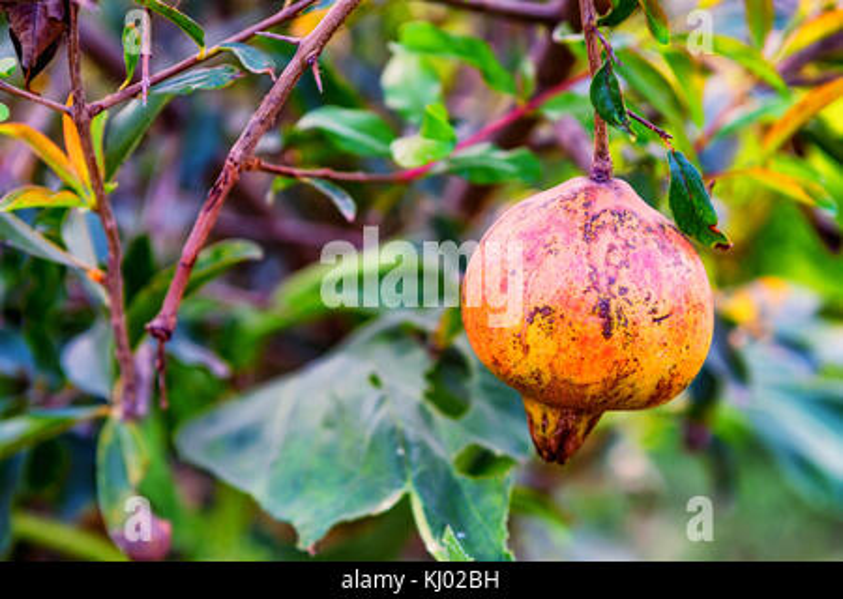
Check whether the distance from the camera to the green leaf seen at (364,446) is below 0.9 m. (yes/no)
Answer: Yes.
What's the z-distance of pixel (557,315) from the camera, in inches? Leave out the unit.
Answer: 12.4
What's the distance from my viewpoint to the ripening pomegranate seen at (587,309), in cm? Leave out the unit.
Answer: 31.4
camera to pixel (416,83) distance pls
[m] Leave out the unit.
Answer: 0.485
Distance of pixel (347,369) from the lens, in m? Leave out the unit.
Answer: 0.499
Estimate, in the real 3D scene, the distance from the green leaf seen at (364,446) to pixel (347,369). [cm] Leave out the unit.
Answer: 6.1
